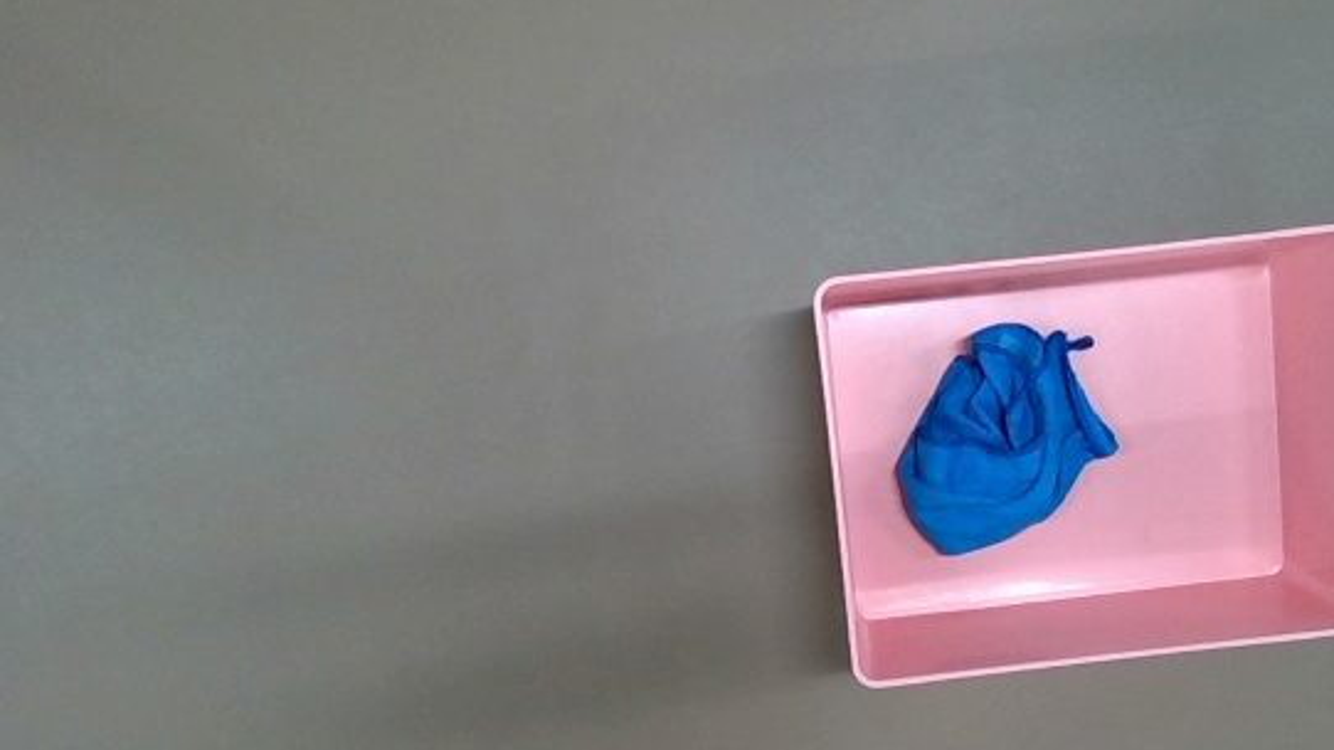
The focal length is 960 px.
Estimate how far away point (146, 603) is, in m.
0.652
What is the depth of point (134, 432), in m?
0.638
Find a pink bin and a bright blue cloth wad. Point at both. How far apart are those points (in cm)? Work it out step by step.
Pink bin: at (1229, 529), depth ≈ 65.0 cm
Bright blue cloth wad: at (1004, 435), depth ≈ 60.8 cm
Gap across the image ≈ 17.5 cm
Depth gap = 65.0 - 60.8 = 4.2 cm
Total distance = sqrt(gap across the image^2 + depth gap^2) = sqrt(17.5^2 + 4.2^2) = 18.0 cm
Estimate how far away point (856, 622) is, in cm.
59.5
